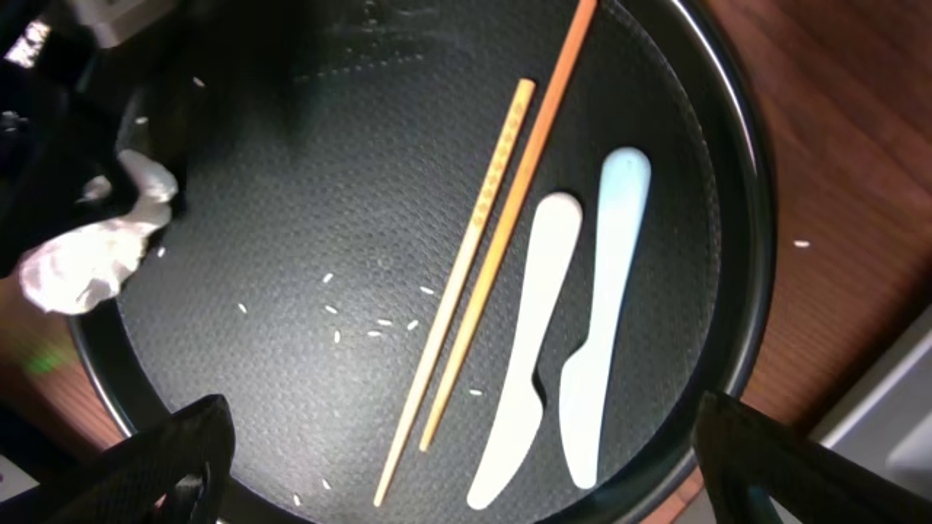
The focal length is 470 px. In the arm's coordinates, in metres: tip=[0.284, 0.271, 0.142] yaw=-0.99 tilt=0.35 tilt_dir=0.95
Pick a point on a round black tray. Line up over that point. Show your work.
Round black tray: at (322, 139)
Spot straight below the gripper: (501, 299)
Offset right in the picture: about -0.093 m
Offset up in the picture: about 0.081 m
Picture right, in the arm's axes = (cos(yaw), sin(yaw)) = (cos(-0.99), sin(-0.99)) = (0.549, -0.836)
Picture up, in the arm's axes = (-sin(yaw), cos(yaw)) = (0.836, 0.549)
Move = offset right * picture right + offset up * picture up = -0.093 * (0.549, -0.836) + 0.081 * (0.836, 0.549) = (0.017, 0.122) m
Goal = tip + move = (0.284, 0.271) + (0.017, 0.122) = (0.301, 0.393) m
Length of the move = sqrt(0.017^2 + 0.122^2) = 0.123 m
Already lined up (within 0.02 m)? 0.123 >= 0.02, so no
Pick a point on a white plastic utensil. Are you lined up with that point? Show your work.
White plastic utensil: at (626, 169)
Spot straight below the gripper: (501, 299)
Offset right in the picture: about 0.058 m
Offset up in the picture: about 0.065 m
Picture right, in the arm's axes = (cos(yaw), sin(yaw)) = (cos(-0.99), sin(-0.99)) = (0.549, -0.836)
Picture up, in the arm's axes = (-sin(yaw), cos(yaw)) = (0.836, 0.549)
Move = offset right * picture right + offset up * picture up = 0.058 * (0.549, -0.836) + 0.065 * (0.836, 0.549) = (0.086, -0.013) m
Goal = tip + move = (0.284, 0.271) + (0.086, -0.013) = (0.370, 0.258) m
Length of the move = sqrt(0.086^2 + (-0.013)^2) = 0.087 m
Lined up (within 0.02 m)? 0.087 >= 0.02, so no
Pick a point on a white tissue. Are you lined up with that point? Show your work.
White tissue: at (79, 267)
Spot straight below the gripper: (501, 299)
Offset right in the picture: about -0.214 m
Offset up in the picture: about 0.015 m
Picture right, in the arm's axes = (cos(yaw), sin(yaw)) = (cos(-0.99), sin(-0.99)) = (0.549, -0.836)
Picture up, in the arm's axes = (-sin(yaw), cos(yaw)) = (0.836, 0.549)
Move = offset right * picture right + offset up * picture up = -0.214 * (0.549, -0.836) + 0.015 * (0.836, 0.549) = (-0.105, 0.187) m
Goal = tip + move = (0.284, 0.271) + (-0.105, 0.187) = (0.179, 0.458) m
Length of the move = sqrt((-0.105)^2 + 0.187^2) = 0.214 m
Lined up (within 0.02 m)? 0.214 >= 0.02, so no
